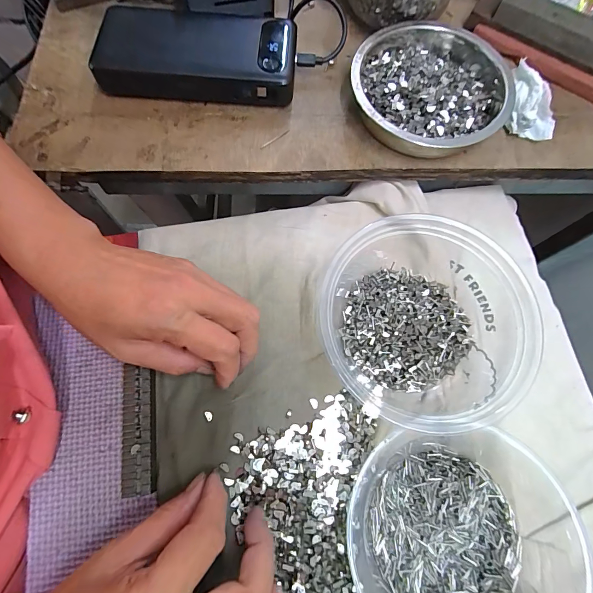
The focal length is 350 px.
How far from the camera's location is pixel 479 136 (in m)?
0.250

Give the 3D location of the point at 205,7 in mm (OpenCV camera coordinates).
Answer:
(-74, -237, 284)

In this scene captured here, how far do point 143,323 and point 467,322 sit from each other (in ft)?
0.724

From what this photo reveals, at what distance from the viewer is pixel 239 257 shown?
27.4cm

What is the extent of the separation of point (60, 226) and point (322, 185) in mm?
210

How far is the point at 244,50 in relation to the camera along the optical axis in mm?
270

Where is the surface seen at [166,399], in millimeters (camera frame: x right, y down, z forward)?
(-88, 70, 236)

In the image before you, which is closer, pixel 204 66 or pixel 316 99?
pixel 204 66

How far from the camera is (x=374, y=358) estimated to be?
252mm

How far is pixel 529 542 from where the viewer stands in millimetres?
222

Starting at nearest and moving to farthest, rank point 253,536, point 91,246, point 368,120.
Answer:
point 253,536 → point 91,246 → point 368,120

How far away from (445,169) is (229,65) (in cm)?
18.6

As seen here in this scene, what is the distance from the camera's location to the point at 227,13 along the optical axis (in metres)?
0.287

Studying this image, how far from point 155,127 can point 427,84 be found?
211mm

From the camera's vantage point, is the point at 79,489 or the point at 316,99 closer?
the point at 79,489

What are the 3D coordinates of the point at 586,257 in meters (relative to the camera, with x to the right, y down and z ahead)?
(0.364, -0.048, 0.434)

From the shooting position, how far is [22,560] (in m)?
0.226

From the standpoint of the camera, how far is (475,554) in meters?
0.204

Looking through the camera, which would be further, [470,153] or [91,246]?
[470,153]

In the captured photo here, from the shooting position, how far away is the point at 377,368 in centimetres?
25.1

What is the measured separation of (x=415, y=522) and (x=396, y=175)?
244 millimetres

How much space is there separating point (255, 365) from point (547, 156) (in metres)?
0.286

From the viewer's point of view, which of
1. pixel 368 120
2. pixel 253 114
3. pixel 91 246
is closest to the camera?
pixel 91 246
